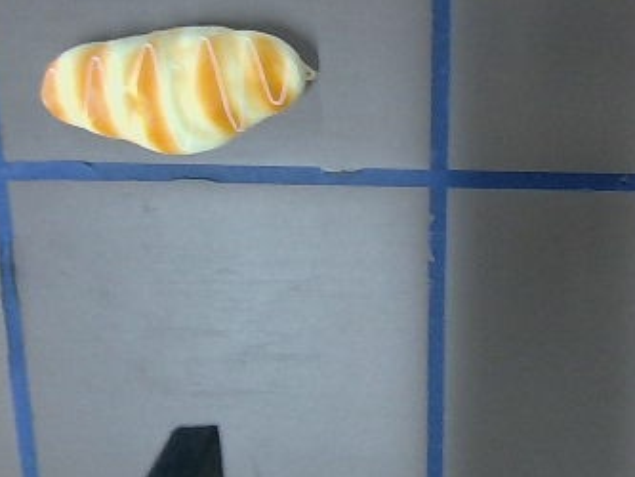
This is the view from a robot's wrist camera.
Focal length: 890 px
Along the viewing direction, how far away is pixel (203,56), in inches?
17 in

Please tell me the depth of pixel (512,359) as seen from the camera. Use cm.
50 cm

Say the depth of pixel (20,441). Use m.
0.55 m

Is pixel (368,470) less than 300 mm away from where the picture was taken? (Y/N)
N

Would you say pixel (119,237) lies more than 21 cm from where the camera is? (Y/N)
Y

